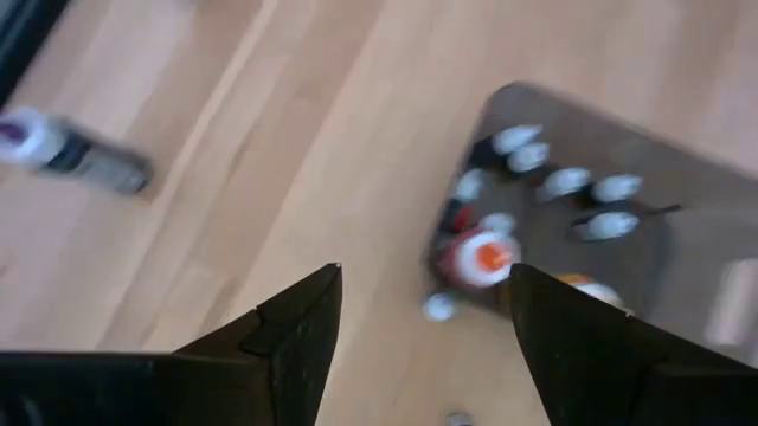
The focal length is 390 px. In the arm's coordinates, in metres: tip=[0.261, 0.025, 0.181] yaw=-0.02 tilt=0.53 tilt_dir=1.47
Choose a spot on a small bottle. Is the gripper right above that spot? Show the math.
Small bottle: at (49, 147)
Going straight down, the gripper lands at: (384, 286)
Error right in the picture ≈ -0.197 m
Error up in the picture ≈ 0.078 m
Picture right, in the arm's axes = (cos(yaw), sin(yaw)) = (cos(-0.02), sin(-0.02)) = (1.000, -0.020)
Picture up, in the arm's axes = (-sin(yaw), cos(yaw)) = (0.020, 1.000)
Move = error right * picture right + error up * picture up = -0.197 * (1.000, -0.020) + 0.078 * (0.020, 1.000) = (-0.195, 0.082) m
New position = tip + move = (0.261, 0.025) + (-0.195, 0.082) = (0.066, 0.107) m
Length of the move = sqrt((-0.195)^2 + 0.082^2) = 0.212 m
Lined up (within 0.02 m)? 0.212 >= 0.02, so no
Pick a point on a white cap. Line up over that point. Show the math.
White cap: at (519, 135)
Going straight down, the gripper lands at: (384, 286)
Error right in the picture ≈ 0.092 m
Error up in the picture ≈ 0.104 m
Picture right, in the arm's axes = (cos(yaw), sin(yaw)) = (cos(-0.02), sin(-0.02)) = (1.000, -0.020)
Picture up, in the arm's axes = (-sin(yaw), cos(yaw)) = (0.020, 1.000)
Move = error right * picture right + error up * picture up = 0.092 * (1.000, -0.020) + 0.104 * (0.020, 1.000) = (0.094, 0.102) m
New position = tip + move = (0.261, 0.025) + (0.094, 0.102) = (0.355, 0.127) m
Length of the move = sqrt(0.094^2 + 0.102^2) = 0.139 m
Lined up already (within 0.02 m)? 0.139 >= 0.02, so no
